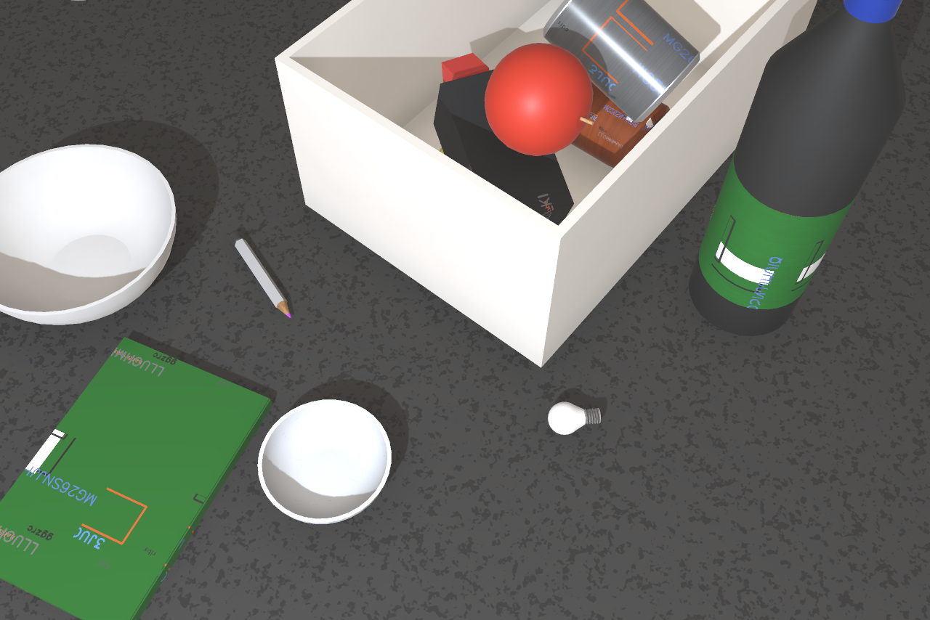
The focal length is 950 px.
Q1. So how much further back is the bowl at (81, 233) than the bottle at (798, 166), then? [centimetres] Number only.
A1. 21.2

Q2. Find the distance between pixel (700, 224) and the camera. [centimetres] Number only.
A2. 83.5

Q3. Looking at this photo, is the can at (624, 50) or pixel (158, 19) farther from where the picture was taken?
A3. pixel (158, 19)

